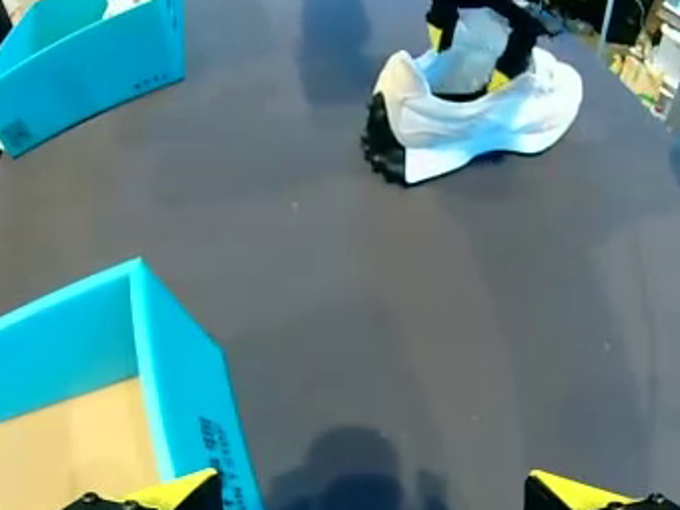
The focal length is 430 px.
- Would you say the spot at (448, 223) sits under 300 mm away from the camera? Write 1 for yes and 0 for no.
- 0
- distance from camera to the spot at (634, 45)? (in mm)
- about 2081 mm
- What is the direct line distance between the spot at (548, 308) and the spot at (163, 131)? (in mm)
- about 474 mm
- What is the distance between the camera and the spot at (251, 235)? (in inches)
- about 15.4 in
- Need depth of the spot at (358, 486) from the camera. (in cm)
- about 27.3 cm
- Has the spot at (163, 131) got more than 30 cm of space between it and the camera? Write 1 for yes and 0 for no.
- 1
